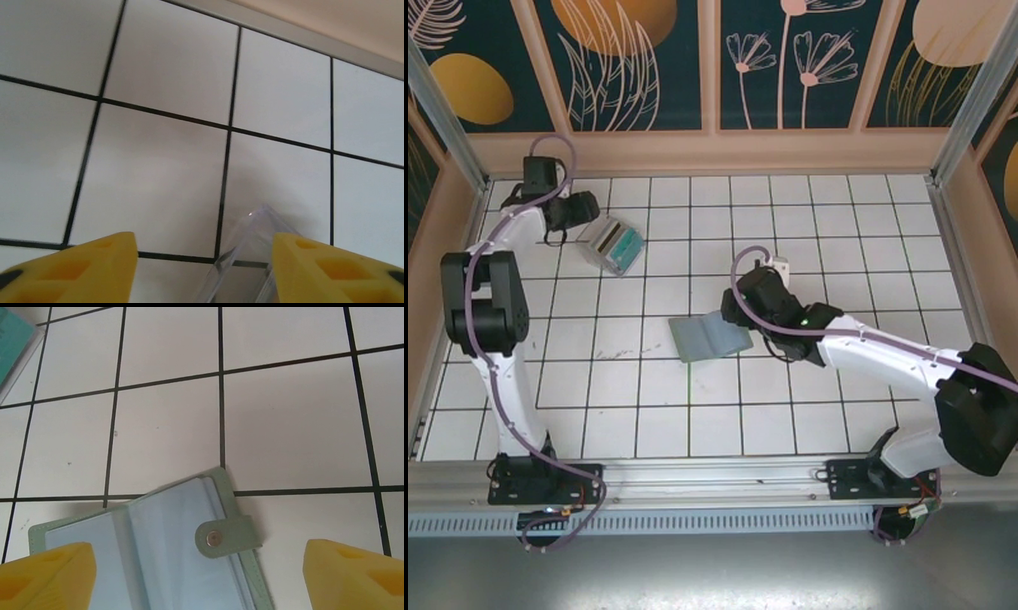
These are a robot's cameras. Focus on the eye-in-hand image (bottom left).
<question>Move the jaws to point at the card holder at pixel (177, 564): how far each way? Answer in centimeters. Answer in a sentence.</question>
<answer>Shift 1.3 centimeters to the left and 9.6 centimeters down.</answer>
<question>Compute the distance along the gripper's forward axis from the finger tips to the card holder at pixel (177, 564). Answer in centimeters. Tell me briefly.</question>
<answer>Approx. 8.3 centimeters.</answer>
